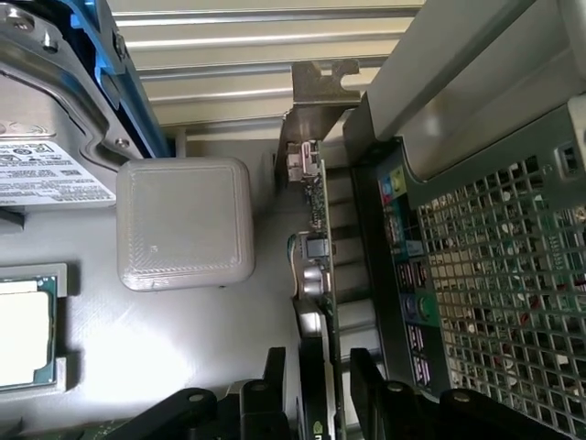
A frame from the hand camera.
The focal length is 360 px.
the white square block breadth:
2.8 cm.
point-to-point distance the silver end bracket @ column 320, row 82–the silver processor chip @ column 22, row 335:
18.7 cm.
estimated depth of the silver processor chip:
17.7 cm.
